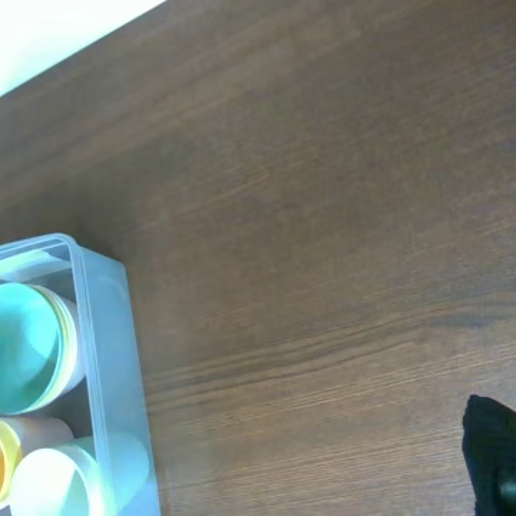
Operator: What forward advance puts the fingertips level with the cup at (26,435)?
A) 33 cm B) 22 cm
Robot: B
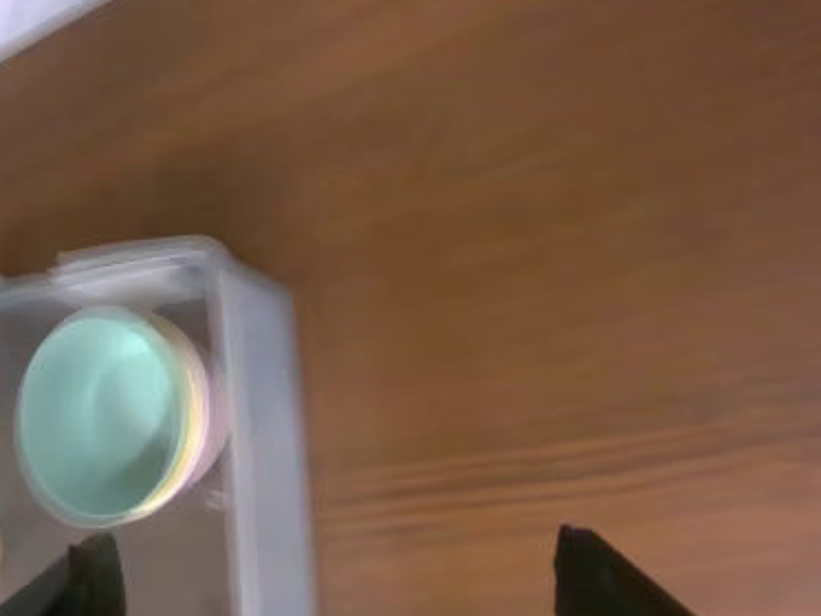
Operator: What forward advance puts the fingertips level with the teal bowl at (100,412)?
A) 46 cm B) 22 cm C) 32 cm
Robot: C
